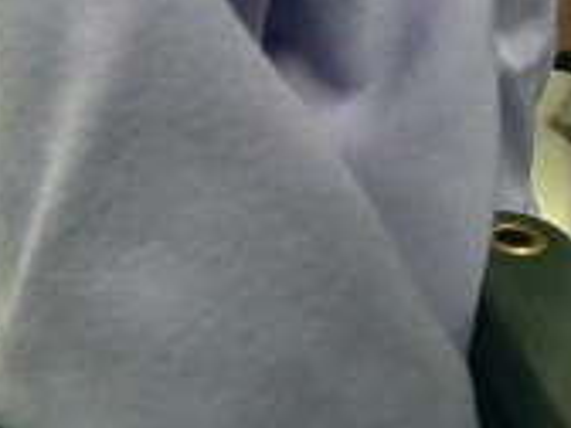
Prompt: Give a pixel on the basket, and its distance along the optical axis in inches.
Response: I can't spot any basket.

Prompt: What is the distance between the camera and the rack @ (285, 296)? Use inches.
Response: No rack in view, so I can't say.

